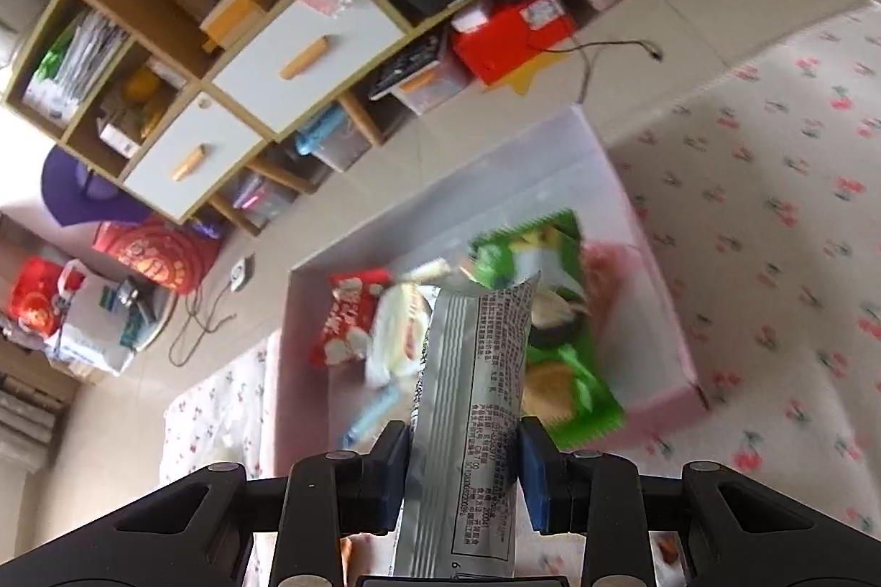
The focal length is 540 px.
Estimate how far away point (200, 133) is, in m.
1.04
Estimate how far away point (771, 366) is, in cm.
22.3
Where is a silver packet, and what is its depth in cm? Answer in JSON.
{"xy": [455, 524], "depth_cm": 10.6}
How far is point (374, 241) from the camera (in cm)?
39.0
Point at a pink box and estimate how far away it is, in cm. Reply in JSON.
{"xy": [555, 164], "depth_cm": 34.7}
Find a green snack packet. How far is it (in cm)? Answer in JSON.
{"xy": [568, 395], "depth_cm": 21.4}
